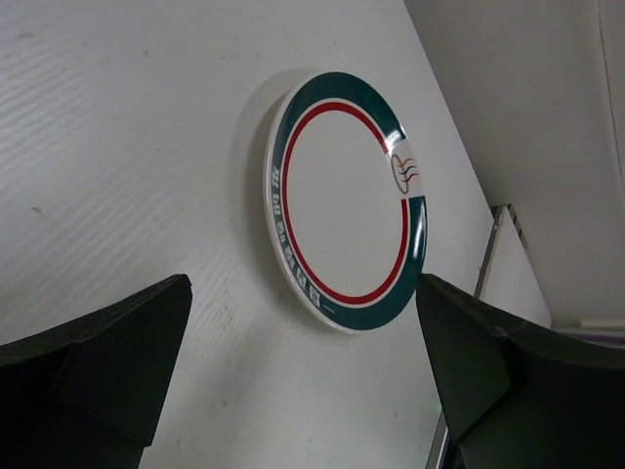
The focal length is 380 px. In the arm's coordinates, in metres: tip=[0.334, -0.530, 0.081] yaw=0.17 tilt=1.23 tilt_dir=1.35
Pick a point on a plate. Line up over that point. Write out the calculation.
Plate: pixel (346, 199)
Where the gripper would land: (217, 286)
Gap right in the image ≈ 0.096 m
Gap up in the image ≈ 0.062 m
Image right, in the arm's axes = (cos(yaw), sin(yaw)) = (cos(0.17), sin(0.17)) = (0.986, 0.169)
Image up, in the arm's axes = (-sin(yaw), cos(yaw)) = (-0.169, 0.986)
Move = gap right * image right + gap up * image up = 0.096 * (0.986, 0.169) + 0.062 * (-0.169, 0.986) = (0.084, 0.077) m
New position = tip + move = (0.334, -0.530) + (0.084, 0.077) = (0.418, -0.453) m
Length of the move = sqrt(0.084^2 + 0.077^2) = 0.114 m
Lined up already (within 0.02 m)? 0.114 >= 0.02, so no
